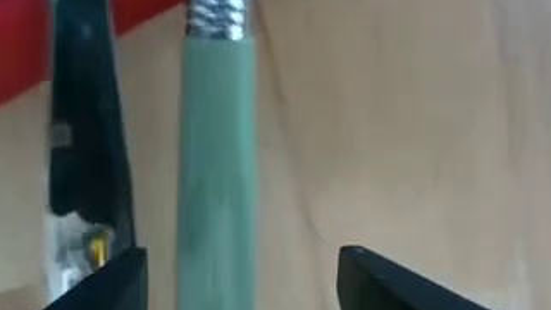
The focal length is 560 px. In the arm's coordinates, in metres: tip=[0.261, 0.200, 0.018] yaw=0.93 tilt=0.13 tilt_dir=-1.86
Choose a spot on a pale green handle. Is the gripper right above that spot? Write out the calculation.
Pale green handle: pixel (217, 166)
Going straight down, the gripper lands at: (256, 273)
Offset right in the image ≈ -0.008 m
Offset up in the image ≈ 0.021 m
Image right, in the arm's axes = (cos(yaw), sin(yaw)) = (cos(0.93), sin(0.93)) = (0.598, 0.802)
Image up, in the arm's axes = (-sin(yaw), cos(yaw)) = (-0.802, 0.598)
Move = offset right · image right + offset up · image up = -0.008 · (0.598, 0.802) + 0.021 · (-0.802, 0.598) = (-0.022, 0.006) m
Target = tip + move = (0.261, 0.200) + (-0.022, 0.006) = (0.239, 0.206) m
Length of the move = √((-0.022)² + 0.006²) = 0.023 m
Lined up (within 0.02 m)? 0.023 ≥ 0.02, so no
